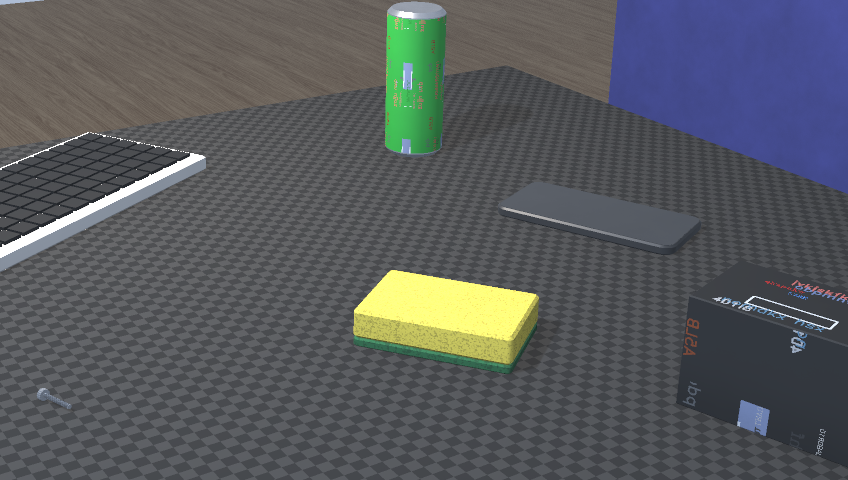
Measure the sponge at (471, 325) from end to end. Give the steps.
Actual span: about 11.5 cm
Endpoints: (358, 306), (532, 336)
Span in pixels = sqrt((532 - 358)^2 + (336 - 306)^2) = 177 px
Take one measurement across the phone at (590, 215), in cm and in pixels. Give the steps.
Actual span: about 15.6 cm
Endpoints: (508, 197), (690, 238)
Span in pixels = sqrt((690 - 508)^2 + (238 - 197)^2) = 187 px
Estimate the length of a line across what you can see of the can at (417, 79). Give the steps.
Actual span: about 5.1 cm
Endpoints: (386, 78), (443, 80)
Span in pixels = sqrt((443 - 386)^2 + (80 - 78)^2) = 57 px
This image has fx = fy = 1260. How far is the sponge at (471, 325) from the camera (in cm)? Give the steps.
Depth = focal length * actual span / span in pixels = 1260 * 11.5 / 177 = 81.9 cm
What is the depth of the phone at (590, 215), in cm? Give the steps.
Depth = focal length * actual span / span in pixels = 1260 * 15.6 / 187 = 105.1 cm
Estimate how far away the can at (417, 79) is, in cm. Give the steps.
Depth = focal length * actual span / span in pixels = 1260 * 5.1 / 57 = 112.7 cm
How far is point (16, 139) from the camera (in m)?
3.517
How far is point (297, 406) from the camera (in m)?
0.742
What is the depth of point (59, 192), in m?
1.002
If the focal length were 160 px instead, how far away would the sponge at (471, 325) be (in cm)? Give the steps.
Depth = focal length * actual span / span in pixels = 160 * 11.5 / 177 = 10.4 cm
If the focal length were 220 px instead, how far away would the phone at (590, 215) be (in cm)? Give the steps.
Depth = focal length * actual span / span in pixels = 220 * 15.6 / 187 = 18.4 cm
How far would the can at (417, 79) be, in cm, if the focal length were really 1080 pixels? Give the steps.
Depth = focal length * actual span / span in pixels = 1080 * 5.1 / 57 = 96.6 cm
